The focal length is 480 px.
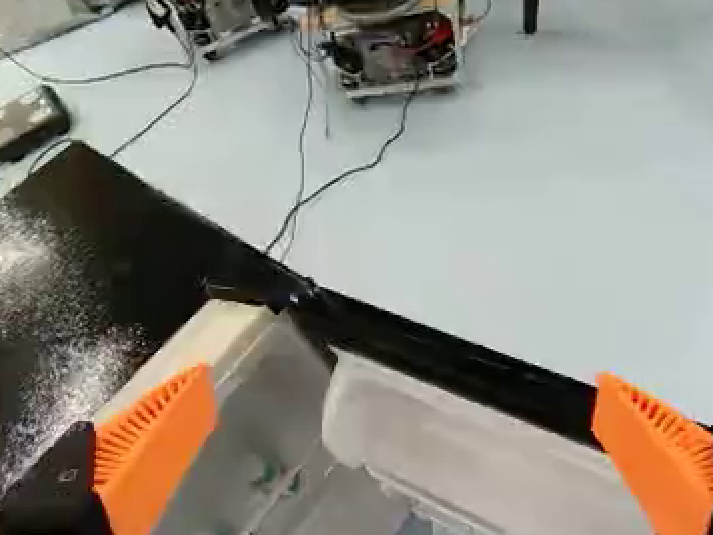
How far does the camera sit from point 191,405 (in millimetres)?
165

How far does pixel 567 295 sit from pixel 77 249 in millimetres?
1053

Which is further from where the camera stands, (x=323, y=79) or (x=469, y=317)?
(x=323, y=79)

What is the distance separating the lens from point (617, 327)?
1082 mm

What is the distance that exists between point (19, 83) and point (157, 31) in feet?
2.537

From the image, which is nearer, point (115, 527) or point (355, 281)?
point (115, 527)

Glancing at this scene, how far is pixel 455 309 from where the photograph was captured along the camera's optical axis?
1.238m

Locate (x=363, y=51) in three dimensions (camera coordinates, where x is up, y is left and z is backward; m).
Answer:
(0.747, -0.030, -1.672)

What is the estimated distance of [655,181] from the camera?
128.6cm

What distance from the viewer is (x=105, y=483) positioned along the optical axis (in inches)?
4.95

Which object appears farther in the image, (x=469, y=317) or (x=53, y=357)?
(x=469, y=317)

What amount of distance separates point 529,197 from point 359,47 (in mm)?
797

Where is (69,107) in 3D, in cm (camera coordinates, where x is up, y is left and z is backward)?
(75.9, 135.0, -243.7)

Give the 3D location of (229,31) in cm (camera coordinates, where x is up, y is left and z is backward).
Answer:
(107.5, 56.8, -226.9)

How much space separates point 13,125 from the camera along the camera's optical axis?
227.1 cm

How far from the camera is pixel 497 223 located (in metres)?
1.357

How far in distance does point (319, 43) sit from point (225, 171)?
0.580 m

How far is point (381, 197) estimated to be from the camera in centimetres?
154.6

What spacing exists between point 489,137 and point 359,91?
0.511m

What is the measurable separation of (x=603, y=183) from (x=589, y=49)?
2.185ft

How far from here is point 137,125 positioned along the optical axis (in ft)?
7.197

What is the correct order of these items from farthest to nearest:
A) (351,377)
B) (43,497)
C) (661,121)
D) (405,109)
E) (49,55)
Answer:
(49,55) → (405,109) → (661,121) → (351,377) → (43,497)

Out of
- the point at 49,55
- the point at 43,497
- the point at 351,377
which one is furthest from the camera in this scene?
the point at 49,55
